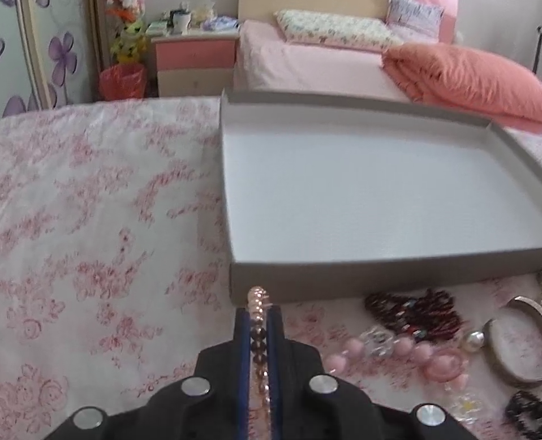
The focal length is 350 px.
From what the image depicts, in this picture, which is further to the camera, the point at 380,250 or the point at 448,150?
the point at 448,150

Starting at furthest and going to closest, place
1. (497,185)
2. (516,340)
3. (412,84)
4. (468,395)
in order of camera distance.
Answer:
(412,84)
(497,185)
(516,340)
(468,395)

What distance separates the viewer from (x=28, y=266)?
0.186 m

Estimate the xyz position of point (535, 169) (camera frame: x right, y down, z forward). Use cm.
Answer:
(29.0, -5.8, 29.7)

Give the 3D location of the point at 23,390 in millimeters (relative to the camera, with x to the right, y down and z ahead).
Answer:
(-127, 87, 129)

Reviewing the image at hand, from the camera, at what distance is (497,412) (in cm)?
14.2

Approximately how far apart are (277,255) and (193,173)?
0.104 m

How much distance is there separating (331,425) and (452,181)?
0.295 meters

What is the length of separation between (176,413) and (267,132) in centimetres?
28.7

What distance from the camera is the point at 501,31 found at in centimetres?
206.7

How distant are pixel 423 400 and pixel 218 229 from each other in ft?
0.533

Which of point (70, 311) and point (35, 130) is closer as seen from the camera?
point (70, 311)

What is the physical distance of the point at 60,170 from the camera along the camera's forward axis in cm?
26.1

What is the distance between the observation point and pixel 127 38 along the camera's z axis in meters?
1.675

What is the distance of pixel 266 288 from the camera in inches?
6.95

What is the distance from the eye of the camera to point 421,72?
1174 mm

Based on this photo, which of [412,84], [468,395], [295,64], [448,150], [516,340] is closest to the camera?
[468,395]

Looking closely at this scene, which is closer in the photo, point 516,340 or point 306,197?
point 516,340

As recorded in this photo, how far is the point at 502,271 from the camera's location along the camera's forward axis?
0.206 metres

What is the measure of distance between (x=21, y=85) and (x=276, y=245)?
1.403m

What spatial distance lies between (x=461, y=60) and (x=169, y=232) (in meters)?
1.332

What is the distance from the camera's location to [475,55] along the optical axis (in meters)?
1.131

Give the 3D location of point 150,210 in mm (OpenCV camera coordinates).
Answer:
(-85, -7, 234)
